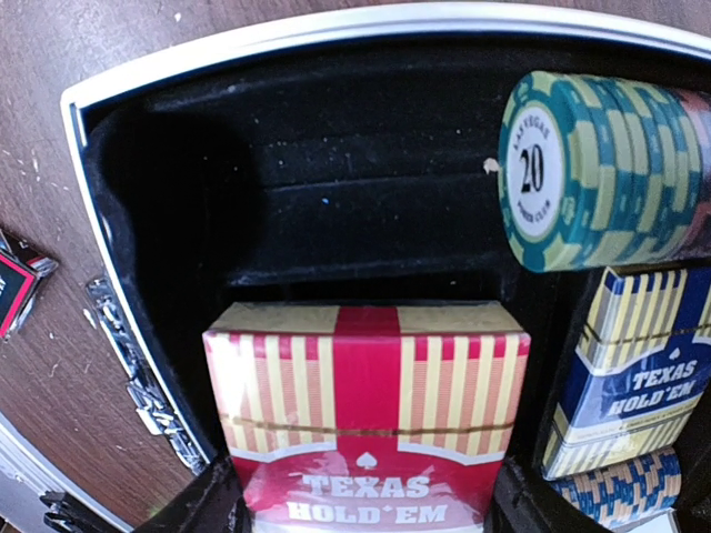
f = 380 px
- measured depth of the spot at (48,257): 109 millimetres.
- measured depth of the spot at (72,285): 114 millimetres.
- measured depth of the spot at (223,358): 70 millimetres.
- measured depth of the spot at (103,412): 148 millimetres.
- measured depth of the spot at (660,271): 77 millimetres.
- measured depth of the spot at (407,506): 77 millimetres.
